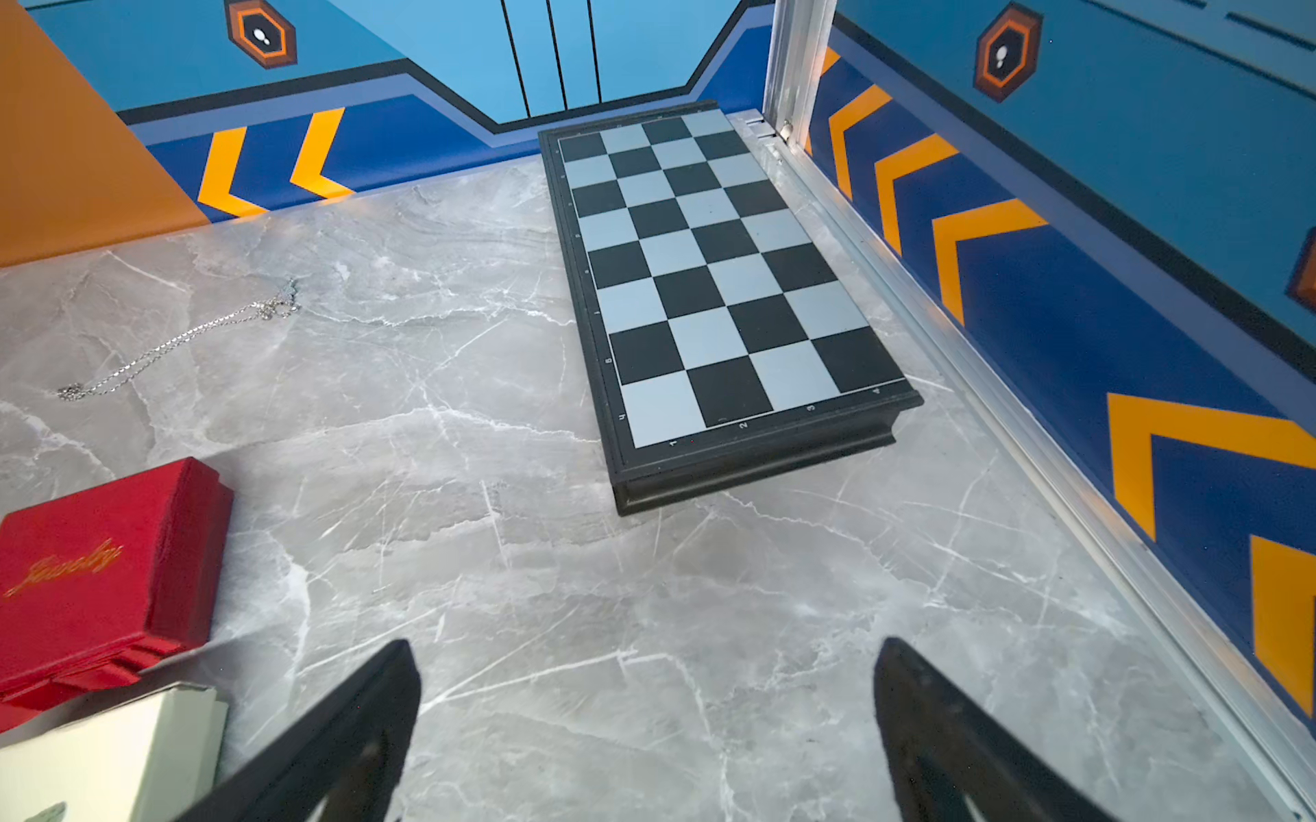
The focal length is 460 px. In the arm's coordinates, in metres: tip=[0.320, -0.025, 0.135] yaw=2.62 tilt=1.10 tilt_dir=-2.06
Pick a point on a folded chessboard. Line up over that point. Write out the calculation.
Folded chessboard: at (711, 285)
Going straight down, the gripper lands at: (665, 716)
Offset right in the picture ≈ 0.033 m
Offset up in the picture ≈ 0.201 m
Picture right, in the arm's axes = (cos(yaw), sin(yaw)) = (cos(2.62), sin(2.62)) = (-0.867, 0.498)
Picture up, in the arm's axes = (-sin(yaw), cos(yaw)) = (-0.498, -0.867)
Move = offset right × picture right + offset up × picture up = 0.033 × (-0.867, 0.498) + 0.201 × (-0.498, -0.867) = (-0.129, -0.158) m
Target = tip + move = (0.320, -0.025) + (-0.129, -0.158) = (0.191, -0.183) m
Length of the move = √((-0.129)² + (-0.158)²) = 0.204 m
Already lined up (within 0.02 m)? 0.204 ≥ 0.02, so no
